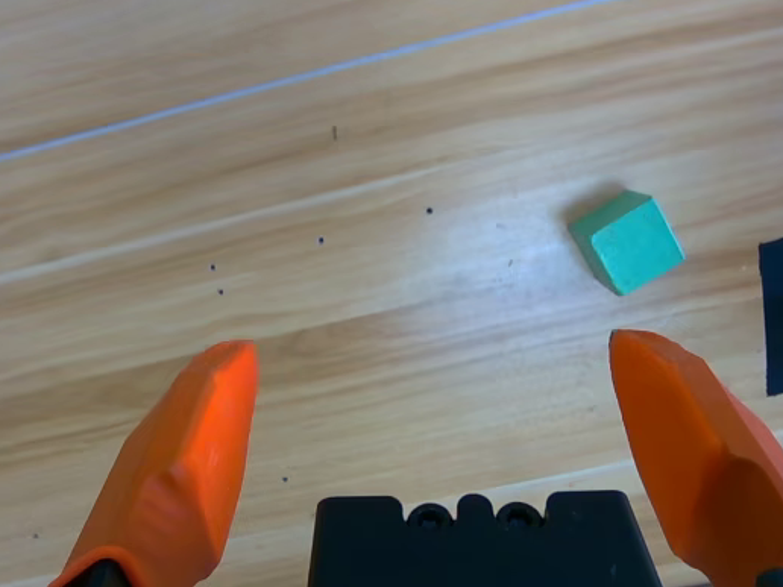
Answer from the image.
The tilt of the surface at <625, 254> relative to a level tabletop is 2 degrees.
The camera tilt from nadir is 14 degrees.
